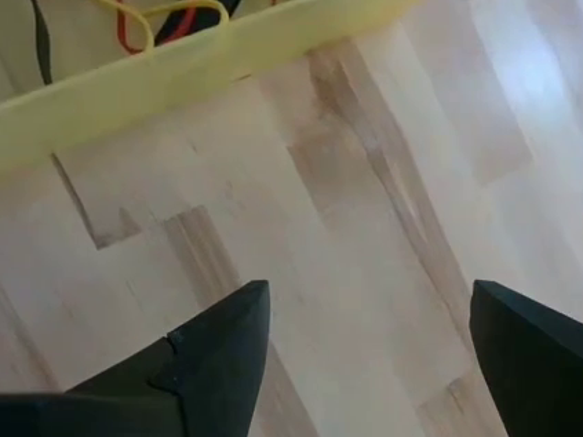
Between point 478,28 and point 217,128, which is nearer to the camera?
point 217,128

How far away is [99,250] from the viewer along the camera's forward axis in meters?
0.18

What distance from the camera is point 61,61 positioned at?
0.18 m

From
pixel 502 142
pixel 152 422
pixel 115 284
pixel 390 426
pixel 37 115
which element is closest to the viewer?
pixel 152 422

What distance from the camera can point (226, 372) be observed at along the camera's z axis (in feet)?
0.25

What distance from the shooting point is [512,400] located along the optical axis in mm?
83

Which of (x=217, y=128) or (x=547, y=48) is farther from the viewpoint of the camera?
(x=547, y=48)

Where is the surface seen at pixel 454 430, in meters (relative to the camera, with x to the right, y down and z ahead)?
(0.079, 0.103, 0.207)

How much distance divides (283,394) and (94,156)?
0.403 ft

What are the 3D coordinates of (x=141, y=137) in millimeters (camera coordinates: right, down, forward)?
(-60, -33, 188)

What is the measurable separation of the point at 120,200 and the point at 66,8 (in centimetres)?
7.8

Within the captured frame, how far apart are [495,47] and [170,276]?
0.21m

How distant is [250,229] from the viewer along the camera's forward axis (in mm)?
195

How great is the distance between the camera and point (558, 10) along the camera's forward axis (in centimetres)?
26.0

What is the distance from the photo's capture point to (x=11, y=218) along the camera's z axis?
0.567 feet

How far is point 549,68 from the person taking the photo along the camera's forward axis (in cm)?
25.3

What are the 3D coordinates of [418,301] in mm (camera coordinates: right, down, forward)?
(61, 40, 211)

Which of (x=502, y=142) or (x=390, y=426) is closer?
(x=390, y=426)

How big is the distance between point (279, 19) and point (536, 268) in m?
0.19

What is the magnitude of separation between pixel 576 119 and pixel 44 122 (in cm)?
27.1

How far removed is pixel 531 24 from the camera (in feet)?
0.83

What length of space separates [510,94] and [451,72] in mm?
40

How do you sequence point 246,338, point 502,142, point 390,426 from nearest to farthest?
1. point 246,338
2. point 390,426
3. point 502,142
